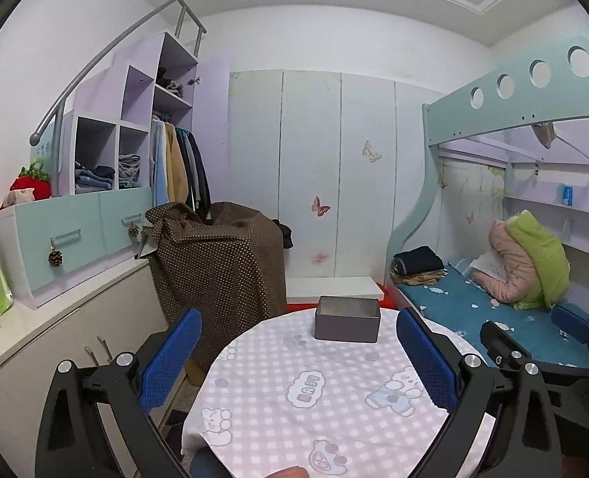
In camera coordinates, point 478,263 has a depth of 129 cm.
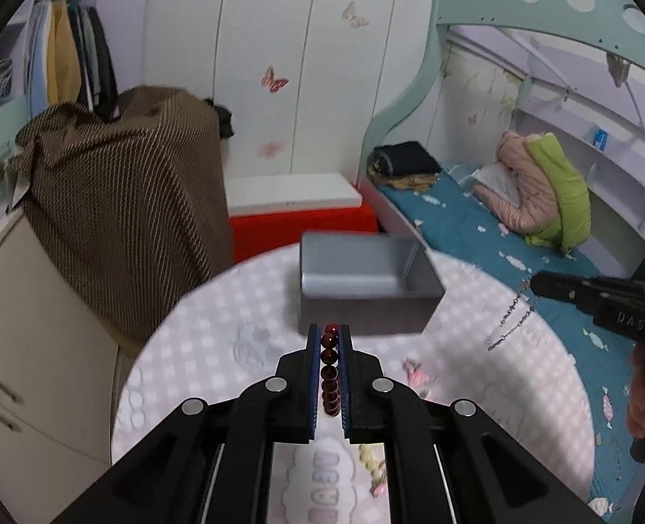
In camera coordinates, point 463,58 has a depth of 105 cm.
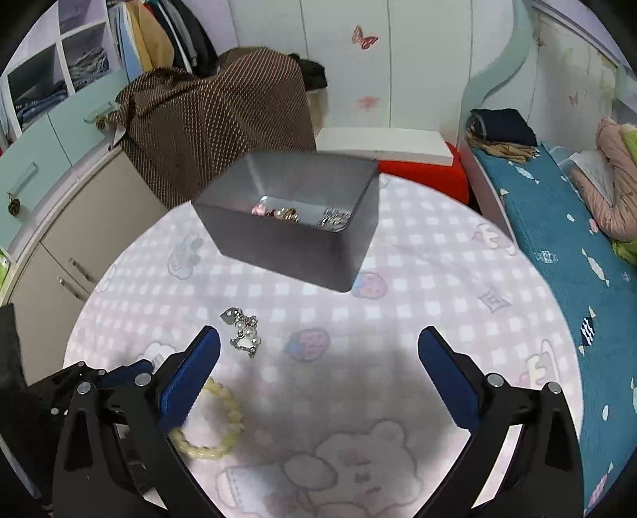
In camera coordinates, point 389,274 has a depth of 20 cm.
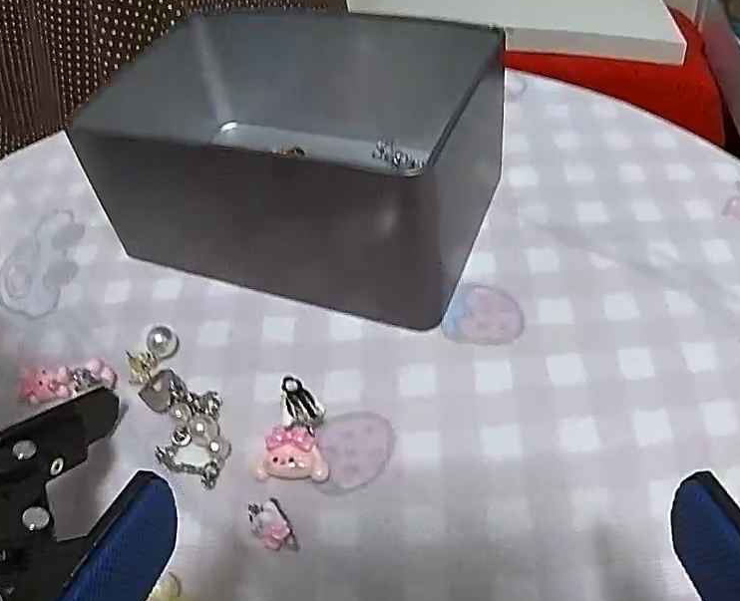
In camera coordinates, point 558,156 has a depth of 26 cm.
